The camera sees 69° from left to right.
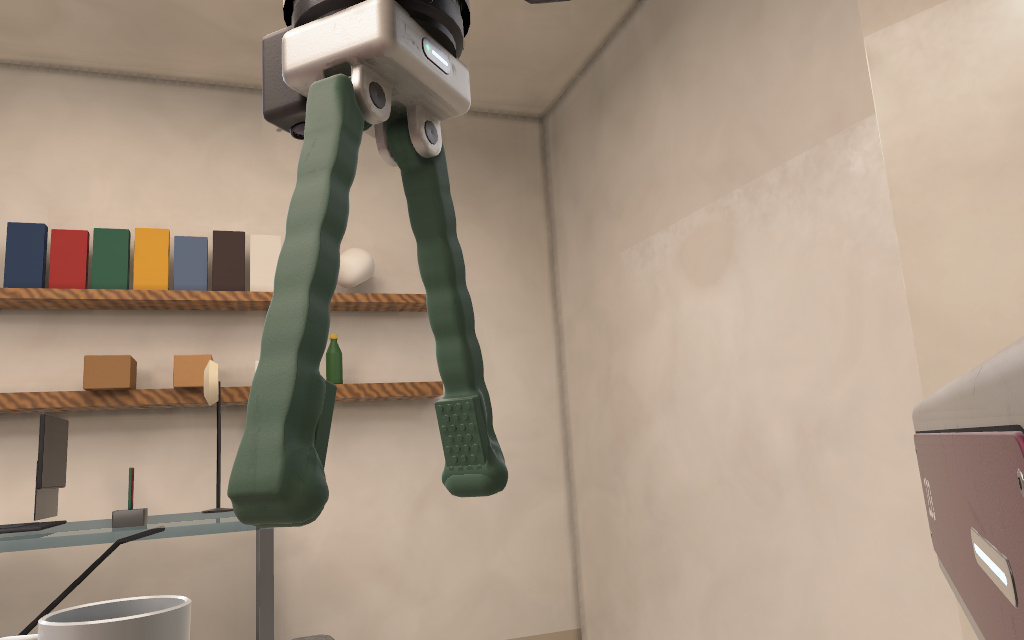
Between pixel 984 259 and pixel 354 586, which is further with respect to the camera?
pixel 354 586

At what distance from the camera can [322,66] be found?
25.3 centimetres

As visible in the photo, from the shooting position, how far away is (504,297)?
3.708 m

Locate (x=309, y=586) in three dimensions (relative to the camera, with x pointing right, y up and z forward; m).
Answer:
(-0.862, -1.135, 3.149)

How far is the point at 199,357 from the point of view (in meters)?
2.961

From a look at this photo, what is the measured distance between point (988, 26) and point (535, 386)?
98.57 inches

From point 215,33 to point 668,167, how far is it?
1.921 meters

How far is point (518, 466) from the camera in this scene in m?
3.561

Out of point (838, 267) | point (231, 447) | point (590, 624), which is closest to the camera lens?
point (838, 267)

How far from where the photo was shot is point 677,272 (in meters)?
2.734

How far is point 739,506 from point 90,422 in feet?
8.279

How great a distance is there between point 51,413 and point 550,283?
2280mm

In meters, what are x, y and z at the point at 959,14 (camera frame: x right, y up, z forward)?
(0.947, 0.647, 1.565)

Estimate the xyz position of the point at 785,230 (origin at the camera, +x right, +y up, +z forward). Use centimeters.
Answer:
(80.9, 26.5, 218.7)

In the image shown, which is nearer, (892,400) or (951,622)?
(951,622)

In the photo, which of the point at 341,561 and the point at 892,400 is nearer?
the point at 892,400

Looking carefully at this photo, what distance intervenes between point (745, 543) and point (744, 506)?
117mm

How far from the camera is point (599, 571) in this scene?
10.923 ft

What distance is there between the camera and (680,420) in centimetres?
271.2

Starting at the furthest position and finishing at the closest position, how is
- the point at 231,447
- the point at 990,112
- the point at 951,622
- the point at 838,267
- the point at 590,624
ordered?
1. the point at 590,624
2. the point at 231,447
3. the point at 838,267
4. the point at 951,622
5. the point at 990,112

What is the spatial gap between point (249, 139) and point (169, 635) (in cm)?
338.8

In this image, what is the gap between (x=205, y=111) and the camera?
133.52 inches

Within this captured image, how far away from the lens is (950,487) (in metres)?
0.200
